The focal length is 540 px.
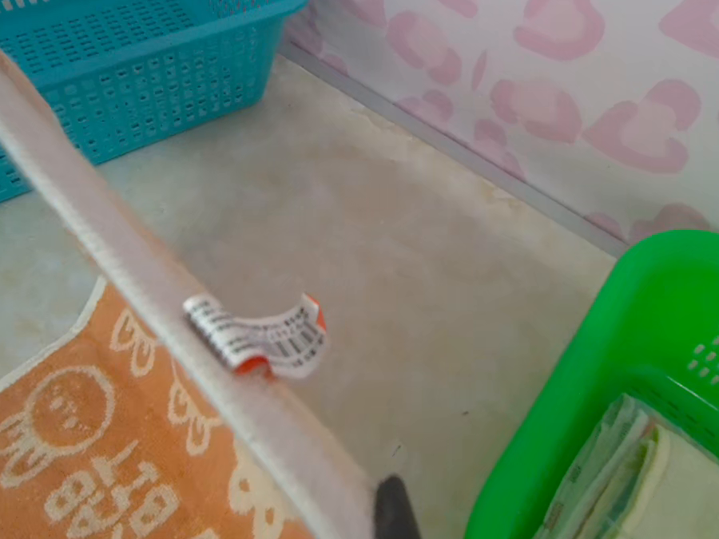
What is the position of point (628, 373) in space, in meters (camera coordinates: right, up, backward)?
(0.173, -0.061, -0.352)

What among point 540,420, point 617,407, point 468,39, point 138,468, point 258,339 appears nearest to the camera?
point 258,339

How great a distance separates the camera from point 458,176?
43.8 cm

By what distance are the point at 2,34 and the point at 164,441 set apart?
1.274 feet

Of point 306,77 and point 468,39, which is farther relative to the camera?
point 306,77

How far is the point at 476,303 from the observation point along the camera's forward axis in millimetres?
380

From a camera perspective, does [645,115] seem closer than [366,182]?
Yes

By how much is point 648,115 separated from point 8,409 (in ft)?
1.447

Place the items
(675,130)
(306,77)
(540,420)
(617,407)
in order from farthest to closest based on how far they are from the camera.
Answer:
(306,77) > (675,130) > (617,407) > (540,420)

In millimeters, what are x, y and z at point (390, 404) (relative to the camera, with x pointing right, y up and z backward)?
(19, -75, -340)

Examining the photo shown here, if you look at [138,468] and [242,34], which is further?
[242,34]

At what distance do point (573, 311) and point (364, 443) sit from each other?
0.564 feet

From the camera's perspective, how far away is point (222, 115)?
0.447 meters

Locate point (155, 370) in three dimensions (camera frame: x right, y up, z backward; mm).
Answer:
(-123, -55, -335)

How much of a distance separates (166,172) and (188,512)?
228 mm

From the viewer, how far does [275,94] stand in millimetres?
468

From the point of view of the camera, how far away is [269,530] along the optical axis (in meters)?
0.301

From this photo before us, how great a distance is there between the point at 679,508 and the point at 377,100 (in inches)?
14.37

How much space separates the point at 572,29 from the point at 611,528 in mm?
286

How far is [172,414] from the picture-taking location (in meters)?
0.325

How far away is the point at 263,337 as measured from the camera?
0.105 metres

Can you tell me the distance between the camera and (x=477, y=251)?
15.81 inches

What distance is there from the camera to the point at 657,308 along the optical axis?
0.319 metres
